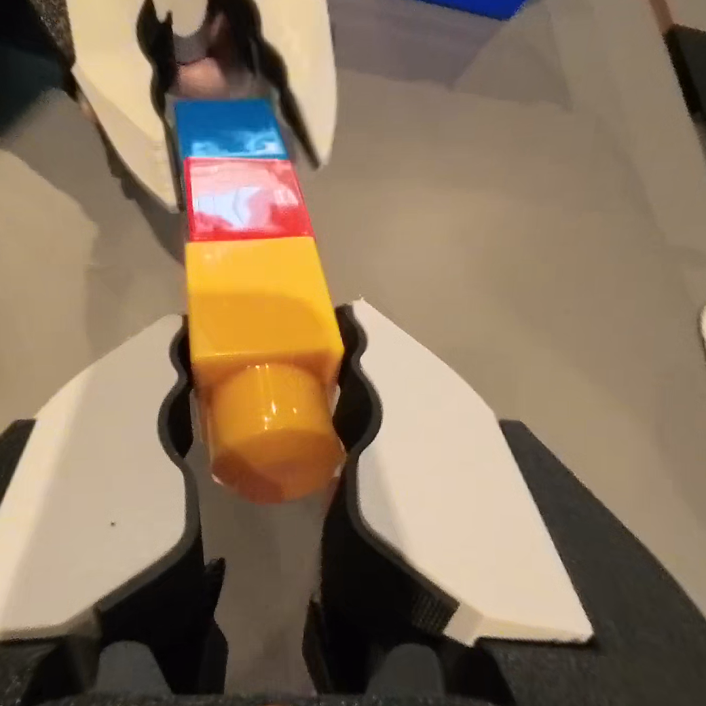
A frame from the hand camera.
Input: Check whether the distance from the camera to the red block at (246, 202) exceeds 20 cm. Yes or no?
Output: no
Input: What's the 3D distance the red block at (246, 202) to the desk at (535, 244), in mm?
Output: approximately 298 mm
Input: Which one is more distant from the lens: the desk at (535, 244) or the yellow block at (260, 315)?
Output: the desk
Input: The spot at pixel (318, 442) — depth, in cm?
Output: approximately 11 cm
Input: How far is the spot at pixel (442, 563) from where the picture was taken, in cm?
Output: approximately 7 cm
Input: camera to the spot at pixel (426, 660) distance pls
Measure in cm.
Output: approximately 6 cm
